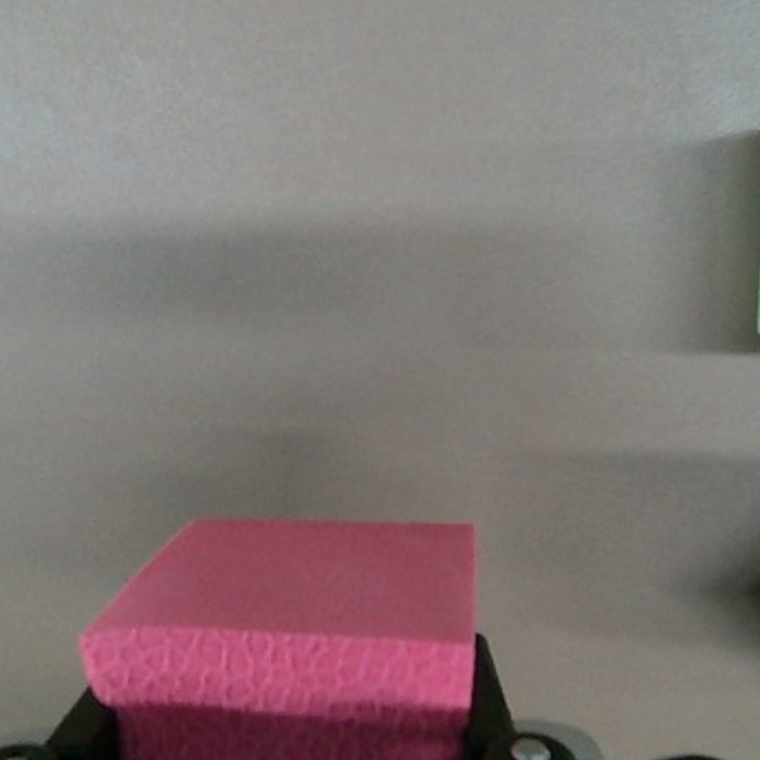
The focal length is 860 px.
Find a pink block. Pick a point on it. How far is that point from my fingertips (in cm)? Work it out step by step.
Where the fingertips would meet: at (301, 672), depth ~ 16.4 cm
Pink block: at (280, 666), depth ~ 12.4 cm
Forward = object depth - fingertip depth = 12.4 - 16.4 = -4.0 cm
Right of the fingertips ~ 0.0 cm
Down from the fingertips ~ -1.6 cm
Straight-line distance = sqrt(forward**2 + right**2 + down**2) = sqrt((-4.0)**2 + 0.0**2 + (-1.6)**2) = 4.3 cm
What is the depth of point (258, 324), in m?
0.290
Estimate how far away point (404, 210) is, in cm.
27.0
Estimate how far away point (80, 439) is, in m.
0.317
